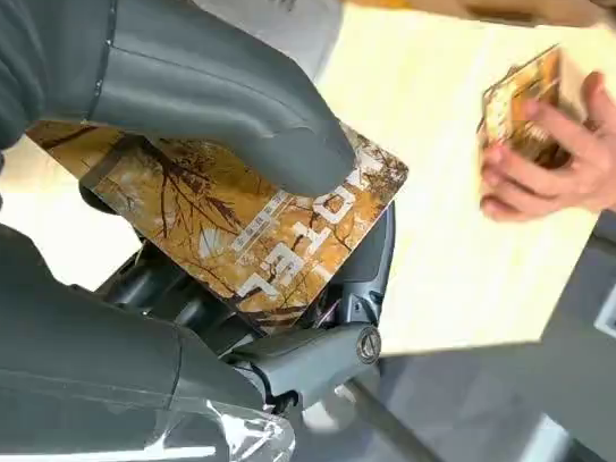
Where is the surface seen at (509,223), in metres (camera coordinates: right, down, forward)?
(0.177, -0.007, 0.419)

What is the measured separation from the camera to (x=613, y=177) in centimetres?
38.4

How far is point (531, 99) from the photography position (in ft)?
1.149

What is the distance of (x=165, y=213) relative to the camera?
0.120 metres

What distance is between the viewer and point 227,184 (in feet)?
0.402

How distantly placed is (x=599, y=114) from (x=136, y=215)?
36.8 centimetres

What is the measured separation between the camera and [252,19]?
7.45 inches

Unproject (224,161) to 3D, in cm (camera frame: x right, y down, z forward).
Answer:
(-2.1, -1.7, 12.4)

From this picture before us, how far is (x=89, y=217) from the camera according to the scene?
20.0 cm

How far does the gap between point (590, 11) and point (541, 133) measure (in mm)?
283

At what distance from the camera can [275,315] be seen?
0.119 m

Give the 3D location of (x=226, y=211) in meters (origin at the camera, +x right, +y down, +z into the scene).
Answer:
(-0.020, -0.005, 0.121)

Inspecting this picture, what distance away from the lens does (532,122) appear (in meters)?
0.345

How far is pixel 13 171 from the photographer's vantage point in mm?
178
